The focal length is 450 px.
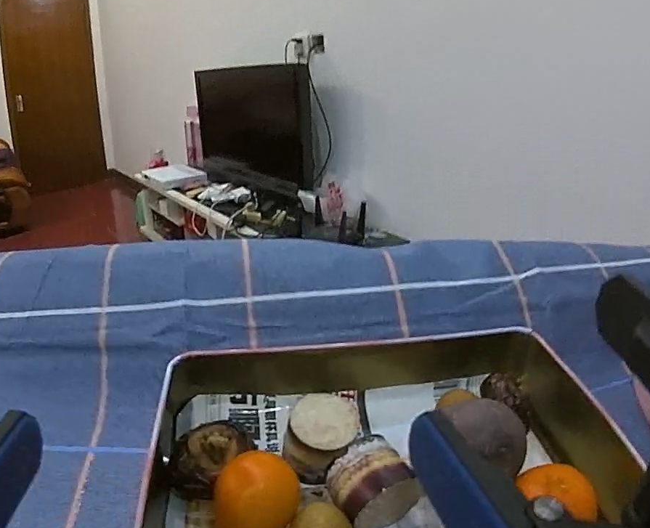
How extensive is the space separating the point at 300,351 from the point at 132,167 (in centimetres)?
376.1

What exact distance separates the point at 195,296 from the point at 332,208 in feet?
3.98

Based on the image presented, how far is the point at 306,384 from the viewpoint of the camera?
0.23 m

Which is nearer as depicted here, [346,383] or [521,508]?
[521,508]

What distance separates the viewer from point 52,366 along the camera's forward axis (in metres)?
0.22

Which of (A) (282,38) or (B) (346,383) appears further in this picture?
(A) (282,38)

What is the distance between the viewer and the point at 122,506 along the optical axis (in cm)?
16.5

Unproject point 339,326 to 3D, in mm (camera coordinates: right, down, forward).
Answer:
(9, 36, 257)

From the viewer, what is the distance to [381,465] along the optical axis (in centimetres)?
16.4

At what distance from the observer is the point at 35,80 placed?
3.19 m

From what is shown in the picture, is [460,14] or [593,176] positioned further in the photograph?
[460,14]

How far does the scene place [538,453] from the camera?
8.10 inches

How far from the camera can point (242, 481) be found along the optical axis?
15.1cm

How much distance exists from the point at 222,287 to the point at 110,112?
4.17 metres

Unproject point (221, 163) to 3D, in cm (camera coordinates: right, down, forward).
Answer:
(-45.3, -45.9, 193.5)

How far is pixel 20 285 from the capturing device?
0.795ft

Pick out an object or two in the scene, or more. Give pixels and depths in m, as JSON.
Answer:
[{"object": "blue checked cloth", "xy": [17, 329], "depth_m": 0.227}, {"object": "dark purple round fruit", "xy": [489, 433], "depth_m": 0.162}, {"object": "tin", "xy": [346, 359], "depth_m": 0.222}]

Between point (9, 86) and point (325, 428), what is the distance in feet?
14.15
